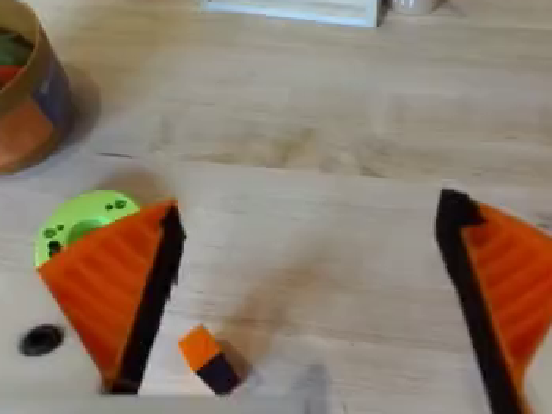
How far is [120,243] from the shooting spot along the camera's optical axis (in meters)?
0.154

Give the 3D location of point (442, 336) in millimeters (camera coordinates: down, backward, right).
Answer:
(96, -432, 125)

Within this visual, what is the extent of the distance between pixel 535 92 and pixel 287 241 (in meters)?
0.276

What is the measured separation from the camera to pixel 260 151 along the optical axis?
525mm

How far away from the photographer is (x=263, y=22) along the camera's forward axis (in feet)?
1.982

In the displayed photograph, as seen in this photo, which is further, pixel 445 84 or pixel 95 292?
pixel 445 84

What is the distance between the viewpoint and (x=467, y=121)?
51.9 centimetres

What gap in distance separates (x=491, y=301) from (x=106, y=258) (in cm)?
9.4

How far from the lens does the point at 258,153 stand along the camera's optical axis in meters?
0.524

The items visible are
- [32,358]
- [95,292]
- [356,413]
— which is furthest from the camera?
[356,413]

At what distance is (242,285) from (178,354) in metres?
0.071

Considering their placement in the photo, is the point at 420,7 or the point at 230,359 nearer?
the point at 230,359

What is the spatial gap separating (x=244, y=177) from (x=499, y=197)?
0.220 meters

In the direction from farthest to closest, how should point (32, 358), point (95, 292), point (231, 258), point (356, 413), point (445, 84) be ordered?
point (445, 84) > point (231, 258) > point (356, 413) > point (95, 292) > point (32, 358)

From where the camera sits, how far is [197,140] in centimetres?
53.7

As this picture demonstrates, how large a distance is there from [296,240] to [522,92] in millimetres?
260

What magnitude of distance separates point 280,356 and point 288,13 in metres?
0.356

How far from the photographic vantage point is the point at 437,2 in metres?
0.586

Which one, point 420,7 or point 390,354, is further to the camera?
point 420,7

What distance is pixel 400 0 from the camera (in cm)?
57.6

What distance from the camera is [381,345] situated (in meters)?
0.433

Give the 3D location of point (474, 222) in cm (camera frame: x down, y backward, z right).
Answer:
(0.4, -16.2, 5.6)

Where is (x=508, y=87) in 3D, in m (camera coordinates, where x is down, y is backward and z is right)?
(-0.114, -0.533, 0.221)
